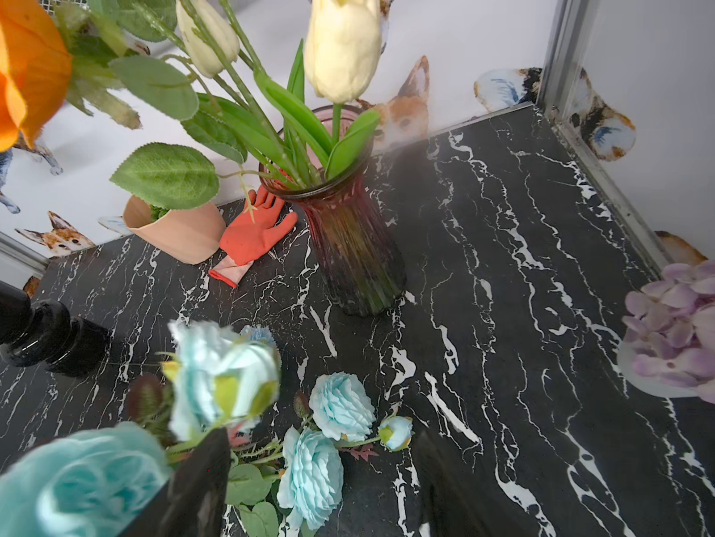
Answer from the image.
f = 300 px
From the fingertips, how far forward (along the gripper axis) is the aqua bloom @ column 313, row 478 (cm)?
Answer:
Still 9.8 cm.
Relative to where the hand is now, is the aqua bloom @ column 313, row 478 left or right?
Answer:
Left for the aqua bloom @ column 313, row 478.
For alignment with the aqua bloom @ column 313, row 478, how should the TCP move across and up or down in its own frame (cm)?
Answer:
Shift 1.0 cm left and 18.1 cm down.
